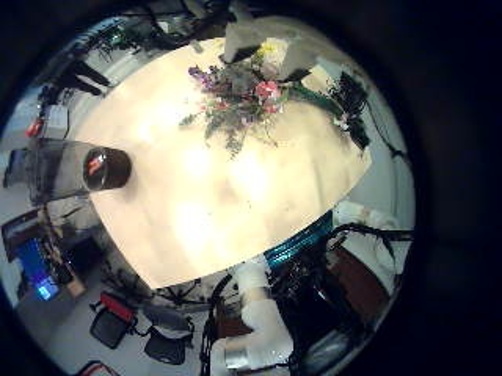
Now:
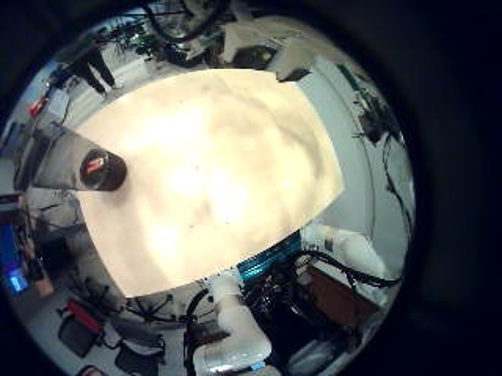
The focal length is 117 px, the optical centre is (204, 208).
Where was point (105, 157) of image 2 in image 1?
[103, 154]
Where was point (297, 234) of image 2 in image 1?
[328, 214]
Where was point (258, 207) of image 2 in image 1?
[285, 185]
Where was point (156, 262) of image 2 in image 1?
[176, 253]
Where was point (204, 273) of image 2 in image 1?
[230, 260]
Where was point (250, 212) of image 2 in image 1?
[276, 191]
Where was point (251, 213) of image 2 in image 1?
[278, 193]
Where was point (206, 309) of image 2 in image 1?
[232, 291]
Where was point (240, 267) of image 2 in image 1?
[267, 254]
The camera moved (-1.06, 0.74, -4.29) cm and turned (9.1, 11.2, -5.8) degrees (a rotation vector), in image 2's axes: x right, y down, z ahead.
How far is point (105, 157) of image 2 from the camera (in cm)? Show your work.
Same point in image 1: (103, 154)
Lens distortion: too large to triangulate
Depth ≈ 21.7 cm
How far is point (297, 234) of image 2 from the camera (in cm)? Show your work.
Same point in image 1: (328, 214)
Lens distortion: too large to triangulate
Depth ≈ 42.8 cm
